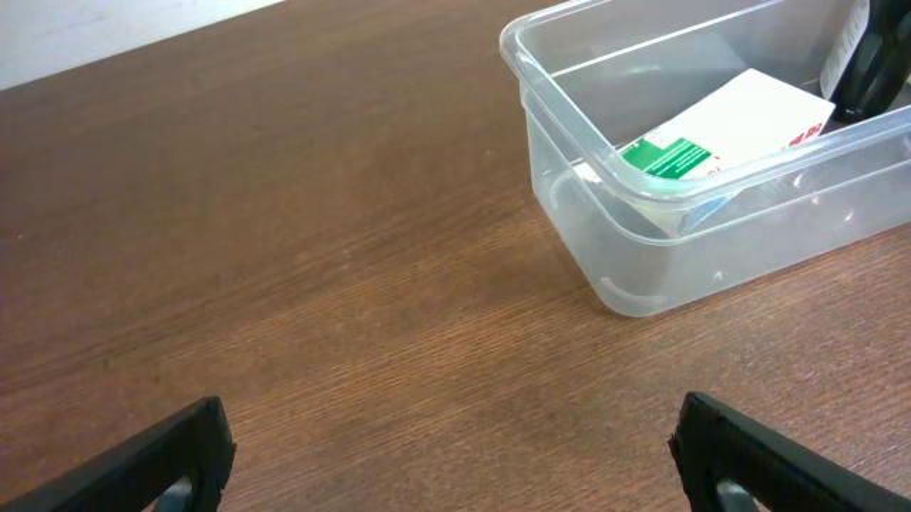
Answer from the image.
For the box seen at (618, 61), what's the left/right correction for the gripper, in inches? 3.4 right
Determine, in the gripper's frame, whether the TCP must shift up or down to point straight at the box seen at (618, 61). up
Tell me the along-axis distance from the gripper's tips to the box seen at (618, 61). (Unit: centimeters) 19.6
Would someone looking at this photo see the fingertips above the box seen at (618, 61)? no
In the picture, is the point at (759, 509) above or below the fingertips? below
